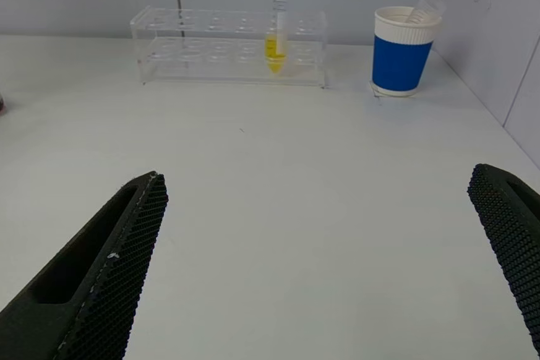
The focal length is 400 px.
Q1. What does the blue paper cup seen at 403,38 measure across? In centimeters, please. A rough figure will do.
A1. approximately 6cm

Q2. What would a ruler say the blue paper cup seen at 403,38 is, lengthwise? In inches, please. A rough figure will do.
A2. approximately 4in

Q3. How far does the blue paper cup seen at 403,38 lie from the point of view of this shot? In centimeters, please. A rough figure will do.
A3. approximately 45cm

